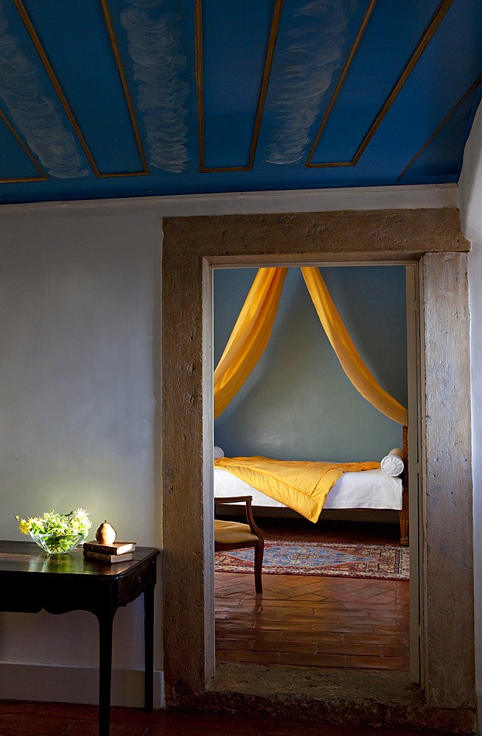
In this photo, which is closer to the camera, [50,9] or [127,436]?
[50,9]

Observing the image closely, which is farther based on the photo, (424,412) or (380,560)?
(380,560)

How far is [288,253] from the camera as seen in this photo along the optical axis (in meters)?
2.73

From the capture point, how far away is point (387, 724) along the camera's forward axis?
2.54m

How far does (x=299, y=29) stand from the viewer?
1.79 meters

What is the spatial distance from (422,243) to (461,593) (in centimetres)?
160

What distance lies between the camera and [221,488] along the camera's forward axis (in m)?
6.06

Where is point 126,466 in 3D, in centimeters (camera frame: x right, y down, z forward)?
(-57, 49, 281)

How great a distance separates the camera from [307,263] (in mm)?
2828

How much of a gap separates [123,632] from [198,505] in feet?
2.35

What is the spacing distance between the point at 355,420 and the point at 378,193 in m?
4.87

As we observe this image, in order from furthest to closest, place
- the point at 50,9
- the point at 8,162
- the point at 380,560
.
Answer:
the point at 380,560, the point at 8,162, the point at 50,9

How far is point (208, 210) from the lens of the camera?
2811 millimetres

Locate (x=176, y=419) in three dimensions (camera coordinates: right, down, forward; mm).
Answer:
(-312, 250, 2754)

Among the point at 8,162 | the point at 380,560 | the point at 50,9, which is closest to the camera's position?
the point at 50,9

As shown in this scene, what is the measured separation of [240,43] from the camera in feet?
6.08

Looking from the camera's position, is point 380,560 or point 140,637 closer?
point 140,637

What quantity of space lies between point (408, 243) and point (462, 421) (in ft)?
2.81

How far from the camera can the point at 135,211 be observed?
2861 millimetres

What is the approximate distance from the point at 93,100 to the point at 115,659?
2479 millimetres

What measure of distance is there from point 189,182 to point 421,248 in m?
1.13

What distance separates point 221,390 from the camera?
6.57 m

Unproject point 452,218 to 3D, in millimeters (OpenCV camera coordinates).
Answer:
(980, -695, 2648)
